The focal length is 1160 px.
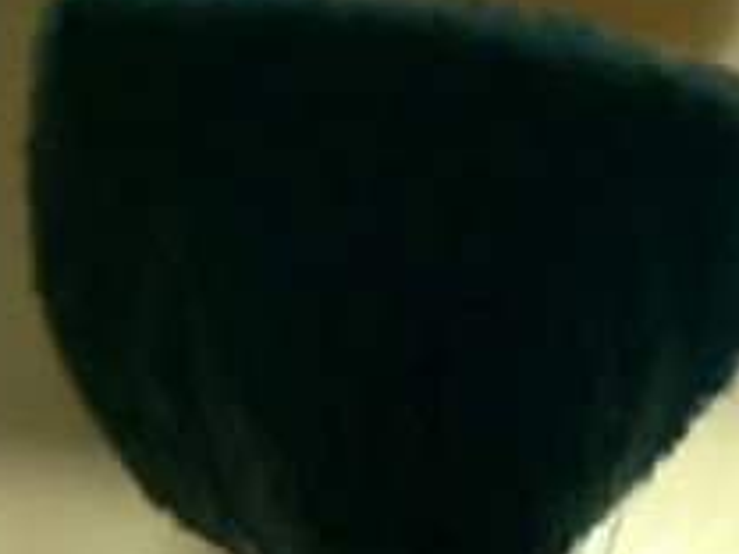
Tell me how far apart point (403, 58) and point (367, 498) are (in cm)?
2.8

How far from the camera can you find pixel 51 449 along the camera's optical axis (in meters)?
0.110

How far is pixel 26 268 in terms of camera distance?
0.354ft

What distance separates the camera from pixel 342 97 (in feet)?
0.236

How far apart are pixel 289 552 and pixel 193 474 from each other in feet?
0.034

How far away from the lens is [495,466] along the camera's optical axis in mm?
75

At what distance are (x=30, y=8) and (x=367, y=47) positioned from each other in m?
0.044

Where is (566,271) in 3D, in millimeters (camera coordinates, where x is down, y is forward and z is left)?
(0, 74, -13)

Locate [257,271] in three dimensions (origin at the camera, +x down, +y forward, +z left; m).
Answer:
(0.000, 0.075, 0.007)

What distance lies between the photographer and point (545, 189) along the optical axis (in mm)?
73

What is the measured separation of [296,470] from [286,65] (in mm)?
26

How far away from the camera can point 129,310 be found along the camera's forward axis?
82mm

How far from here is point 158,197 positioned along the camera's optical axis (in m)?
0.076

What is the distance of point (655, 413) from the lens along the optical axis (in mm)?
78

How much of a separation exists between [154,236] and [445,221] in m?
0.020

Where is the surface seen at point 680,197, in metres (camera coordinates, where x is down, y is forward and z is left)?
(-0.005, 0.075, -0.020)

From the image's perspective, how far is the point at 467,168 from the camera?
0.072m
